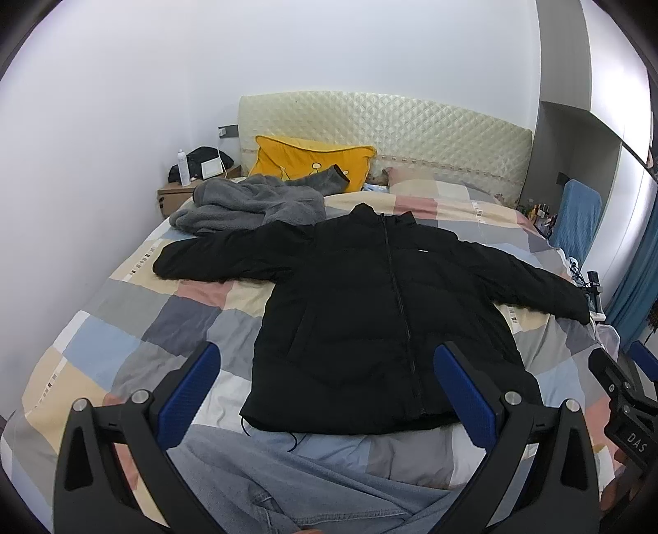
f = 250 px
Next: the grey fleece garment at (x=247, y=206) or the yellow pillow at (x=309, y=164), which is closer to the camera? grey fleece garment
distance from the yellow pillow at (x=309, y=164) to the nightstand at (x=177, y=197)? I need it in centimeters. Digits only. 78.3
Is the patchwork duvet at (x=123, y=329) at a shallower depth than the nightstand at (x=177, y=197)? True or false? true
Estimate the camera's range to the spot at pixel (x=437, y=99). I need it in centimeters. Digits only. 103.3
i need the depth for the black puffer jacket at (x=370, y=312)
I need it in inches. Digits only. 18.7
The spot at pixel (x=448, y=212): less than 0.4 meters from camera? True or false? false
